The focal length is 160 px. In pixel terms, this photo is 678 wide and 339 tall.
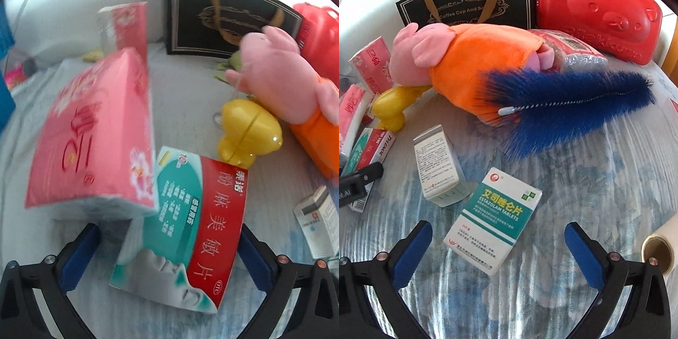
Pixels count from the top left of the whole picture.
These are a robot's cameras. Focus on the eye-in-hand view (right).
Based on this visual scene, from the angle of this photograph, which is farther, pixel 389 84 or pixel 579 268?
pixel 389 84

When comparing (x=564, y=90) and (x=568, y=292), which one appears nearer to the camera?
(x=568, y=292)

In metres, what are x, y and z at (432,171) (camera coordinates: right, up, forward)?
(-0.057, -0.001, 0.110)

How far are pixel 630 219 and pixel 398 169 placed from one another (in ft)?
0.797

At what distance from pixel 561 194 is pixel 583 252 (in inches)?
2.24

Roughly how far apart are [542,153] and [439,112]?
0.131 metres

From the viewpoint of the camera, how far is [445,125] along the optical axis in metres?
0.166

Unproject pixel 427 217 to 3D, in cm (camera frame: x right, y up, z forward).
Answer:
(-7.1, -4.2, 12.4)

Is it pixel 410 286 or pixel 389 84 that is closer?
pixel 410 286

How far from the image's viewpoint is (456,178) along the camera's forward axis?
0.107 m

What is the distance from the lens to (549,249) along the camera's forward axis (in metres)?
0.110

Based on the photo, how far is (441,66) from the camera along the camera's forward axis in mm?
112

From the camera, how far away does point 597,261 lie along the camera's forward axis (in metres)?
0.063

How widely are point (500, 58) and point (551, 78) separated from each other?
0.044 metres

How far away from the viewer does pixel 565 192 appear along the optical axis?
0.422 feet

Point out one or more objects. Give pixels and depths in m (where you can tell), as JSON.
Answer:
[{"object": "blue bottle brush", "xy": [570, 104], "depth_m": 0.128}, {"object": "white box", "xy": [437, 166], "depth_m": 0.111}, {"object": "teal-and-white tablet box", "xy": [497, 221], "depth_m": 0.088}, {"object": "pink-and-orange plush pig", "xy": [471, 62], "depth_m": 0.105}, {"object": "paper roll", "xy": [672, 239]}, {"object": "red case", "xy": [601, 23]}]

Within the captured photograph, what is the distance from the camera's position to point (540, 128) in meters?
0.112

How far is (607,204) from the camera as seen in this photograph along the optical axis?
0.121 m
